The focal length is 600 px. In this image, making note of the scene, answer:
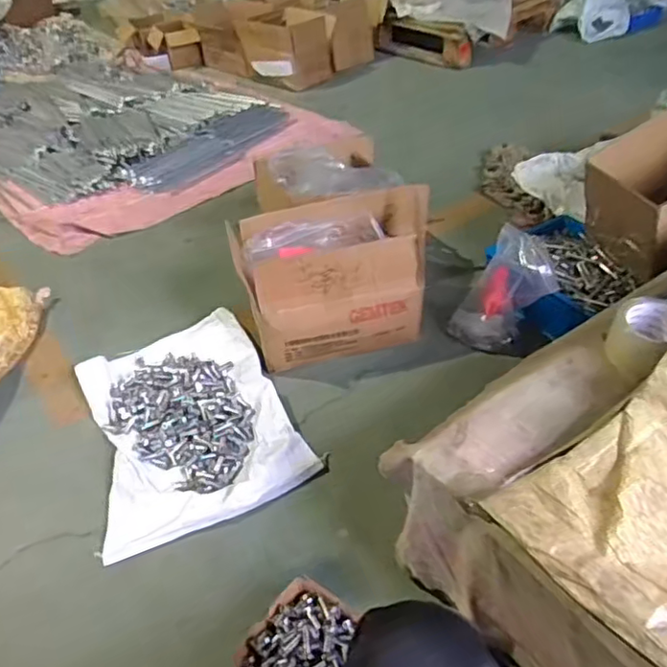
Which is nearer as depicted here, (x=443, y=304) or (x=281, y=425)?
(x=281, y=425)

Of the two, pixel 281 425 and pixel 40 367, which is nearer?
pixel 281 425

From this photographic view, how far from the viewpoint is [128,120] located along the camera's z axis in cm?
243.3

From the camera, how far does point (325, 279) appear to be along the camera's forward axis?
3.918ft

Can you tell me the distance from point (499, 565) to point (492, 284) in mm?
706

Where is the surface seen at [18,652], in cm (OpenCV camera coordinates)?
(-44.9, 45.4, 85.3)

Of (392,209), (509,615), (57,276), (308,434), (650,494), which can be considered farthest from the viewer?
(57,276)

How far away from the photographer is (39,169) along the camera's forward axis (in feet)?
7.50

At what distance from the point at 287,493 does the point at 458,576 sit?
1.159ft

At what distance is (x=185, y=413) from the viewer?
1.18 m

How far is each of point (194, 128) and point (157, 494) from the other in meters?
1.76

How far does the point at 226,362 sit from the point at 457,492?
2.519 ft

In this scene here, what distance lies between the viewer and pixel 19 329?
1.48 m

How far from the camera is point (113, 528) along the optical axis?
1.04 m

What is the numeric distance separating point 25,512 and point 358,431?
0.61 metres

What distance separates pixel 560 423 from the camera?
0.74 meters

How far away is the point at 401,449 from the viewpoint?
2.500ft

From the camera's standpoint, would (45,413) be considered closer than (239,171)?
Yes

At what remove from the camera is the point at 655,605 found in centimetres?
54.8

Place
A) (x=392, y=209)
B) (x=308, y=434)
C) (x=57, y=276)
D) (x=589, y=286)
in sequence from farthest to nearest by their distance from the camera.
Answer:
1. (x=57, y=276)
2. (x=392, y=209)
3. (x=589, y=286)
4. (x=308, y=434)

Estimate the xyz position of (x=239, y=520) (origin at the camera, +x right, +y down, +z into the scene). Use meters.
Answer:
(-0.158, 0.314, 1.003)

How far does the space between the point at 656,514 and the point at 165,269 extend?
1404 millimetres

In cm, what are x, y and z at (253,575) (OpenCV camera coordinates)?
(-12.8, 38.6, 95.5)
